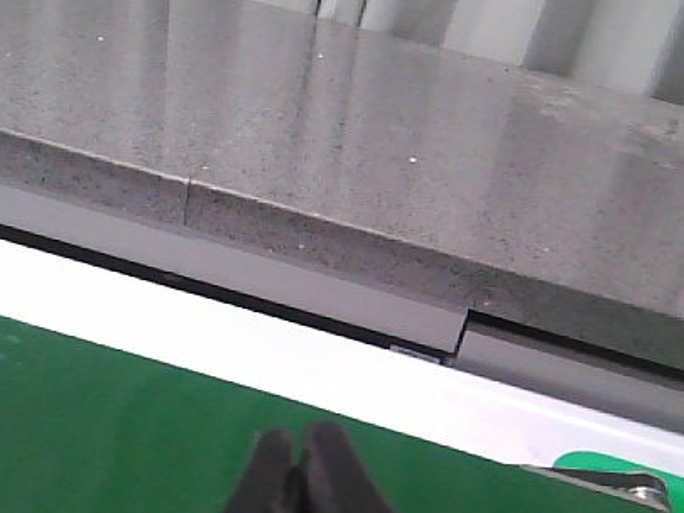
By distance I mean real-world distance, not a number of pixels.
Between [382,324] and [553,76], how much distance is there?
1.642 ft

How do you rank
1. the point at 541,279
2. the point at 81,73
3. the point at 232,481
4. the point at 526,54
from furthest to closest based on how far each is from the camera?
the point at 526,54 → the point at 81,73 → the point at 541,279 → the point at 232,481

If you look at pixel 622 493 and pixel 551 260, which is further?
pixel 551 260

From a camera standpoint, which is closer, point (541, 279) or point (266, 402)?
point (266, 402)

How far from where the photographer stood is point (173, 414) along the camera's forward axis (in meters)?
0.407

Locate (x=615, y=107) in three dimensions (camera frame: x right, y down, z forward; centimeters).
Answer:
(29.5, -16.2, 91.5)

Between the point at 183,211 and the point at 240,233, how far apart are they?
0.142 feet

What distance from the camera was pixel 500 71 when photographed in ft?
3.107

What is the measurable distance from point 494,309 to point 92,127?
12.49 inches

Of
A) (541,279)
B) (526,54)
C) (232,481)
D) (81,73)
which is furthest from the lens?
(526,54)

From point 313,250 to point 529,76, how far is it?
487 mm

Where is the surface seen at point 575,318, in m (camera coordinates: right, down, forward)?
(0.154, 0.041, 0.555)

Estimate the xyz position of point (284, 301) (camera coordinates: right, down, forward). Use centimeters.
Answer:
(-4.2, 3.3, 60.0)

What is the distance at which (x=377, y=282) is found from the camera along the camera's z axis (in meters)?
0.577

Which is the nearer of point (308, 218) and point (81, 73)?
point (308, 218)

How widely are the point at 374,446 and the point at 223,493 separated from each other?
0.082 metres

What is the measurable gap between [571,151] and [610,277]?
0.776ft

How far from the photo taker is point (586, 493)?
1.354 ft

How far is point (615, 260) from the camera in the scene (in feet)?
1.941

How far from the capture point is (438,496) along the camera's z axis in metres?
0.393

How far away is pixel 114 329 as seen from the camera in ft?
1.837

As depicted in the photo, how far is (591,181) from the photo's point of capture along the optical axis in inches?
28.12

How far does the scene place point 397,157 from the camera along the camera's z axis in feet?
2.210
